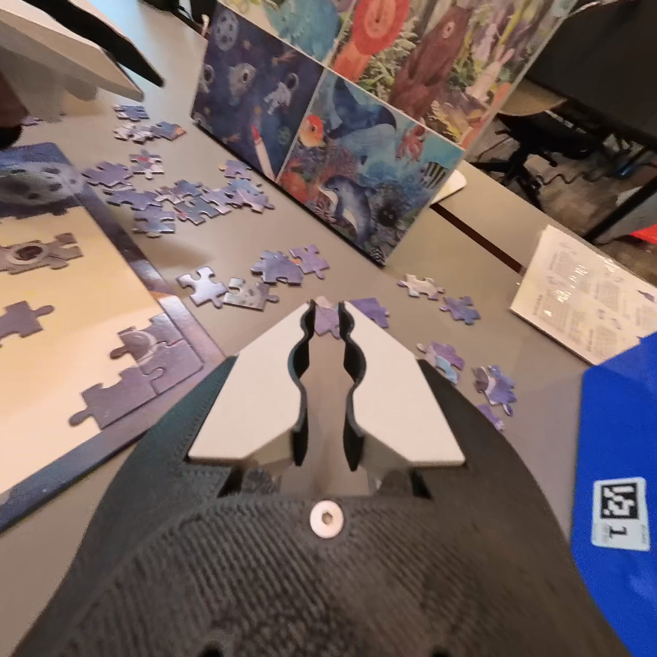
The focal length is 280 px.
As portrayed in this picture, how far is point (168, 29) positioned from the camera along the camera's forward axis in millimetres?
471

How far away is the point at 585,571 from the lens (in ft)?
0.524

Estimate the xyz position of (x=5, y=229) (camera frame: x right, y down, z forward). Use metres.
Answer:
(-0.242, -0.074, 0.207)

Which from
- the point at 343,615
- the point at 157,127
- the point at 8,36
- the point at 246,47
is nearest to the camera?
the point at 343,615

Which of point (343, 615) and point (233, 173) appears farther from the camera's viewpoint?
point (233, 173)

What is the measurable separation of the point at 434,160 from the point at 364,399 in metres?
0.235

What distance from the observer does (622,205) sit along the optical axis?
135.2 centimetres

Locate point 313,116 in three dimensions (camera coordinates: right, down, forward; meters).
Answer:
(-0.015, -0.206, 0.269)

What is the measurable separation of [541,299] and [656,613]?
0.836 feet

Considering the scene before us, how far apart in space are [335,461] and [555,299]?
1.006 feet

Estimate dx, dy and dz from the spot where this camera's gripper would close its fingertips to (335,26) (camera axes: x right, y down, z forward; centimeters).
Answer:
(0.6, -24.9, 8.8)

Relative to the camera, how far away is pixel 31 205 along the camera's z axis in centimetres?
22.3

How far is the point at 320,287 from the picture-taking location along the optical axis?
0.810ft

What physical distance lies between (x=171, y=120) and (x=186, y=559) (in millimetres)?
440

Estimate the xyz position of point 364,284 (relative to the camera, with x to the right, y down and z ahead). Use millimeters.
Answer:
(34, -42, 261)

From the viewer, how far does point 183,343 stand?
7.56 inches

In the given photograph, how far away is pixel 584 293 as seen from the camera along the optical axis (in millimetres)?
328

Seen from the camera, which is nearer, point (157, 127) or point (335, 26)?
point (335, 26)

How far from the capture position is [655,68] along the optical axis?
0.604 ft

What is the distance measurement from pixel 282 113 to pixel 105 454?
12.83 inches

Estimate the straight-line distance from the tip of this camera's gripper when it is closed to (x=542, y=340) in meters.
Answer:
0.245

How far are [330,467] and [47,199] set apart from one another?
310 millimetres

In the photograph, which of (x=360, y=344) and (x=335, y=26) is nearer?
(x=360, y=344)

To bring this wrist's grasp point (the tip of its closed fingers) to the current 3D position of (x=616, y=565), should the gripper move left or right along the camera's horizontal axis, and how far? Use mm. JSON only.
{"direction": "right", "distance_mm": 154}

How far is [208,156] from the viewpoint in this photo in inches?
12.25

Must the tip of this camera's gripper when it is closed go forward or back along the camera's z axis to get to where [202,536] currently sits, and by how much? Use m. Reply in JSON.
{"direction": "back", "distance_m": 0.105}

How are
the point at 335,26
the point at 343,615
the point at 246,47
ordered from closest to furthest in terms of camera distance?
the point at 343,615 → the point at 335,26 → the point at 246,47
